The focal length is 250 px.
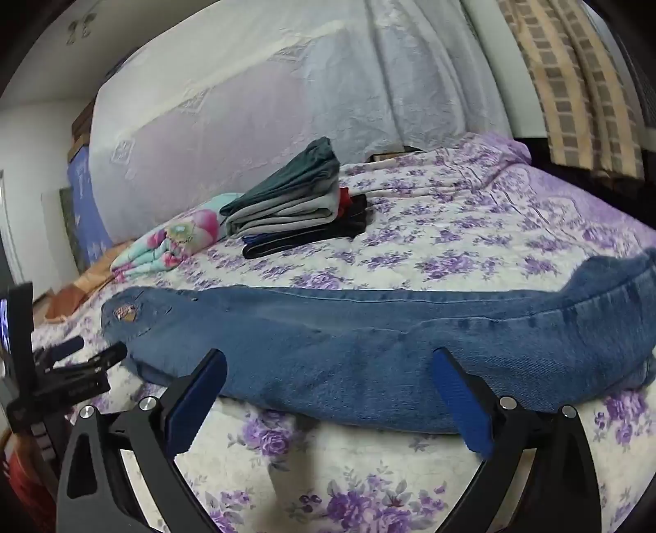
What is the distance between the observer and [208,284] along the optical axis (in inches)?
16.27

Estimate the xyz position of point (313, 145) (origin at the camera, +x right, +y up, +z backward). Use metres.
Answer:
(-0.033, 0.279, -0.473)

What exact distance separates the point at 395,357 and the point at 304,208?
366mm

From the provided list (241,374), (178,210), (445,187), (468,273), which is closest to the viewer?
(241,374)

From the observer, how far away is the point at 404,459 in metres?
0.099

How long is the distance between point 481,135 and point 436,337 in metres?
0.841

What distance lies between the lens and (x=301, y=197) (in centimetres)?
45.8

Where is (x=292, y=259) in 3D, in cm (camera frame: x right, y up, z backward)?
(-6.0, 3.4, -40.9)

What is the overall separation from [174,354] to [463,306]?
24.5cm

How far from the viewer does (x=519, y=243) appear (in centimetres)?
26.3

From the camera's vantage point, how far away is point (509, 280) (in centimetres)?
19.8

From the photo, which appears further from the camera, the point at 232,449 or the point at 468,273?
the point at 468,273

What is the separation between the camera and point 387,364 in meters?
0.128

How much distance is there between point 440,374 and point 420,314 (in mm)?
94

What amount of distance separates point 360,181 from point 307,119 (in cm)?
30.3

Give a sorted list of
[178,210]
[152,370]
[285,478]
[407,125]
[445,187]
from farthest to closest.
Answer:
[178,210] → [407,125] → [445,187] → [152,370] → [285,478]

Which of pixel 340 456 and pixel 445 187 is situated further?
pixel 445 187

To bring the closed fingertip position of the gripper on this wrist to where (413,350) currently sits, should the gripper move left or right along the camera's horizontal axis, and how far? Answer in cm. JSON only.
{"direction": "right", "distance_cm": 4.5}

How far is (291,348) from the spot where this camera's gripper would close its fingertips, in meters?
0.038

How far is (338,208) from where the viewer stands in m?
0.467

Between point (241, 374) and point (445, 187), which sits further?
point (445, 187)

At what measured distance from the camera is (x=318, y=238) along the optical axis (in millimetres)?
476

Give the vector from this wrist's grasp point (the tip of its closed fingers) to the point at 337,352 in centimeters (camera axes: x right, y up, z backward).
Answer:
(0.4, -0.6, -1.3)

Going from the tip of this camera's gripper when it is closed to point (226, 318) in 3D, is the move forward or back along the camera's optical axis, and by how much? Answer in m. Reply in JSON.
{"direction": "forward", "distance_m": 0.091}

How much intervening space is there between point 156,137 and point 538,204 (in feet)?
4.267

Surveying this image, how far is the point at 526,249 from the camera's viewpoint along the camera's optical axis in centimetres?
24.3

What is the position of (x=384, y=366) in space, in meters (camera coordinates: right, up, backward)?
(0.029, -0.046, -0.127)
